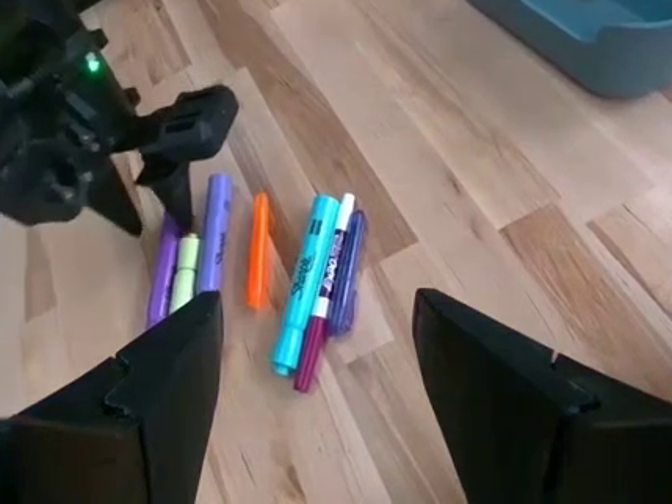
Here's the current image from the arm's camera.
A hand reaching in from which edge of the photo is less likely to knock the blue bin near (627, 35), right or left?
left
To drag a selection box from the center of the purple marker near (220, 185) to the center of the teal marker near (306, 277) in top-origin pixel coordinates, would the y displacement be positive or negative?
positive
